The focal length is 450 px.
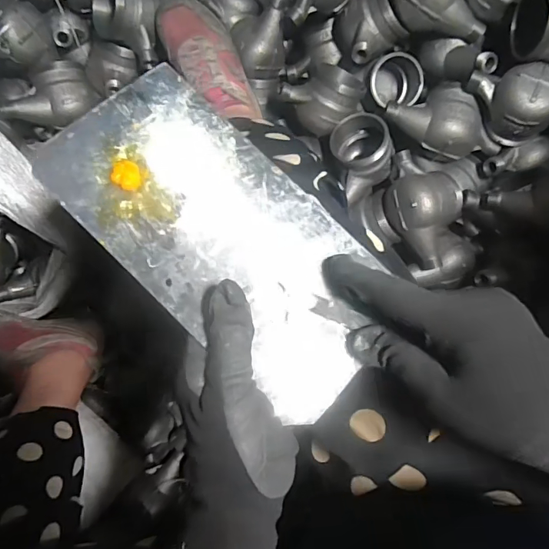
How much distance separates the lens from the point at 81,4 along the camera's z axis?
625mm

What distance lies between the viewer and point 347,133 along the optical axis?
2.088ft

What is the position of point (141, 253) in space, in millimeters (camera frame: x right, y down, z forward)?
(-81, -13, 275)

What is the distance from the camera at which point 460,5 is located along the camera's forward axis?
1.877ft

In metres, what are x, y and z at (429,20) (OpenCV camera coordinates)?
(0.199, -0.326, 0.582)

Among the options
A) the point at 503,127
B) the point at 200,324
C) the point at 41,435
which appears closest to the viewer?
the point at 200,324

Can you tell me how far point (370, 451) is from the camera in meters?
0.317

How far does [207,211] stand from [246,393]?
0.385 ft

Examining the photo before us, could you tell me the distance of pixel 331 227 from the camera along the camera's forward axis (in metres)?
0.302

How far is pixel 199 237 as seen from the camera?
284mm

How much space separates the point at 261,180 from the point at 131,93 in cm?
10.4

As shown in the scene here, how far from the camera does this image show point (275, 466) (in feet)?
0.830

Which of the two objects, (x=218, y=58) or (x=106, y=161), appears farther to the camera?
(x=218, y=58)

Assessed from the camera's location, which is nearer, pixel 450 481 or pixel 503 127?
pixel 450 481

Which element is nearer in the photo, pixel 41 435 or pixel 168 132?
pixel 168 132

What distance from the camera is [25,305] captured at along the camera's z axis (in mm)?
665

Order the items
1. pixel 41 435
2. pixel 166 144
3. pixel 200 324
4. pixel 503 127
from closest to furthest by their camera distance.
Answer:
1. pixel 200 324
2. pixel 166 144
3. pixel 41 435
4. pixel 503 127

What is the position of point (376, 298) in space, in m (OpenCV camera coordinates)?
(0.056, 0.013, 0.251)

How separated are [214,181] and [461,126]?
16.62 inches

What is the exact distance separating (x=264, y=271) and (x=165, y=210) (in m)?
0.073

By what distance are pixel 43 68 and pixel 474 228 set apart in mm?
654

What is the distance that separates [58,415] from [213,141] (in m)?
0.426

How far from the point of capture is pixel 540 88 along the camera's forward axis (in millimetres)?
532
